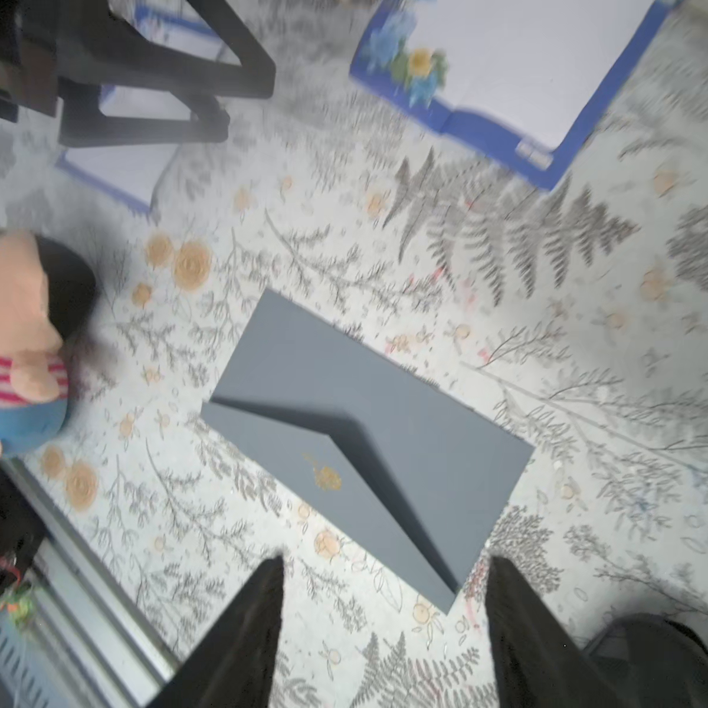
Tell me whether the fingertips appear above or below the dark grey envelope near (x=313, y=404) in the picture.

Below.

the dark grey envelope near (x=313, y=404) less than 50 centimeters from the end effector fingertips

Yes.

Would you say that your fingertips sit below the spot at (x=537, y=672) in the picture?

No.

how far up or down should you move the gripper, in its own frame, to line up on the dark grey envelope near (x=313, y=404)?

Down 7.0 centimeters.

